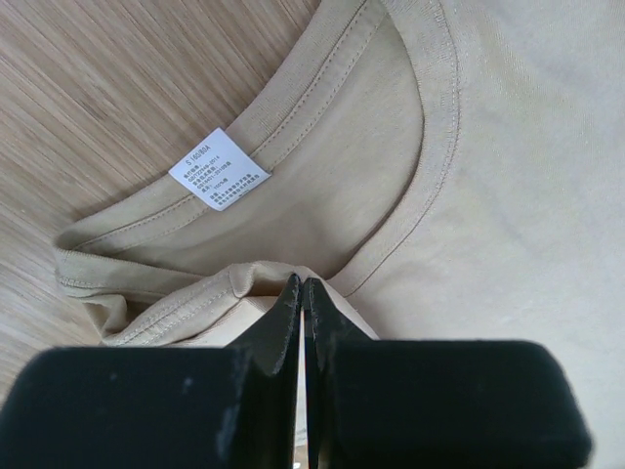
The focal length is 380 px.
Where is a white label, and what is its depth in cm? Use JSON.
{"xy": [217, 169], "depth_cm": 16.0}
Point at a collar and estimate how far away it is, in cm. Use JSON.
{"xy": [430, 117], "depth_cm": 17.1}
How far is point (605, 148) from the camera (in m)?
0.20
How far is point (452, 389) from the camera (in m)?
0.03
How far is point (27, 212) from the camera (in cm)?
16.7
